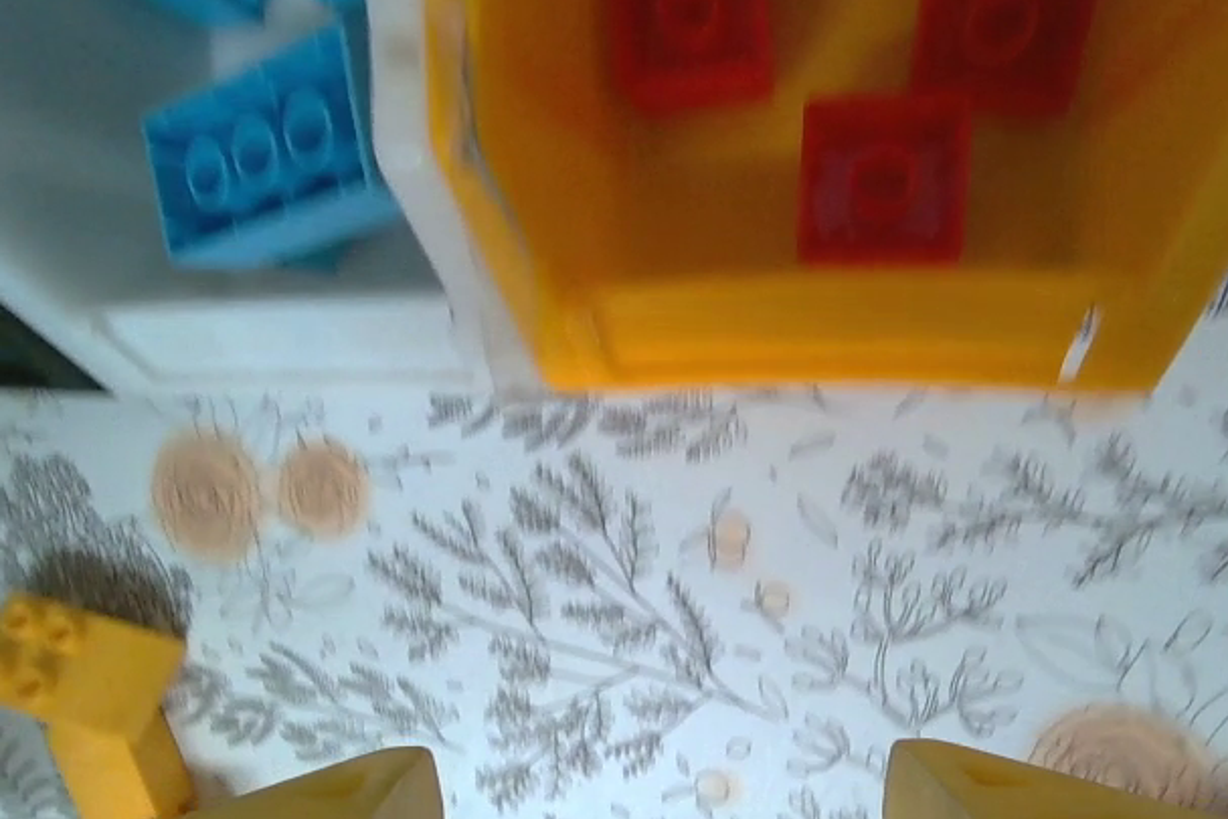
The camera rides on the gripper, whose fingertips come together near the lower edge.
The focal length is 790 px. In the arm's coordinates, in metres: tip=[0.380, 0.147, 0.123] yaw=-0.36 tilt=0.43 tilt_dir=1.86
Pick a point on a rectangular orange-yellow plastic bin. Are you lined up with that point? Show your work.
Rectangular orange-yellow plastic bin: pixel (850, 328)
Going straight down, the gripper lands at: (773, 577)
Gap right in the picture ≈ 0.019 m
Gap up in the picture ≈ 0.057 m
Picture right, in the arm's axes = (cos(yaw), sin(yaw)) = (cos(-0.36), sin(-0.36)) = (0.936, -0.352)
Picture up, in the arm's axes = (-sin(yaw), cos(yaw)) = (0.352, 0.936)
Move = gap right × picture right + gap up × picture up = 0.019 × (0.936, -0.352) + 0.057 × (0.352, 0.936) = (0.038, 0.047) m
Goal = tip + move = (0.380, 0.147) + (0.038, 0.047) = (0.418, 0.194) m
Length of the move = √(0.038² + 0.047²) = 0.060 m
Lined up (within 0.02 m)? 0.060 ≥ 0.02, so no
